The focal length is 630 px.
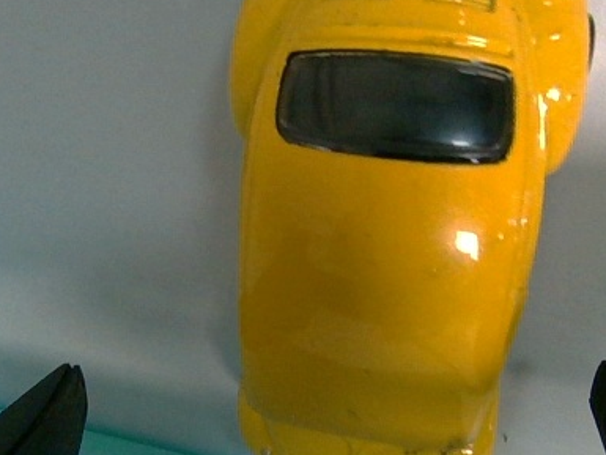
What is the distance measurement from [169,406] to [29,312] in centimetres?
4.0

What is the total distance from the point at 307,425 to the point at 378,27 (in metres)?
0.054

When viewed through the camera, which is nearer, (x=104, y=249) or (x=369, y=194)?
(x=369, y=194)

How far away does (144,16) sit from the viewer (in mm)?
105

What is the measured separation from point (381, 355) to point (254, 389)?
0.073 ft

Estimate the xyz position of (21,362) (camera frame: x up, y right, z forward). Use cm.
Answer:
(-3.4, -7.1, 15.3)

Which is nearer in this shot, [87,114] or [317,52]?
[317,52]

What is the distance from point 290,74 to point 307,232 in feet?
0.060

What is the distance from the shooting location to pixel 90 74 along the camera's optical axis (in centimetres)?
11.3

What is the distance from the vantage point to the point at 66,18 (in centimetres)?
10.9

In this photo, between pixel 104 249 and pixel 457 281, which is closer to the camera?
pixel 457 281

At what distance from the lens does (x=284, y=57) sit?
0.073m

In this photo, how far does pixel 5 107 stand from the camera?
121 millimetres

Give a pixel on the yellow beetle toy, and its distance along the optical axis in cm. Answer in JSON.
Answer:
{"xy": [391, 246], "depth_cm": 7.2}

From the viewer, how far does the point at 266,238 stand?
78 mm

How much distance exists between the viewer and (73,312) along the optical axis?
14.2cm

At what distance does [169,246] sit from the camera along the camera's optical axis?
0.414ft

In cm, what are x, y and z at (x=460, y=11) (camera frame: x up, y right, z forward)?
(2.3, 1.7, 6.8)
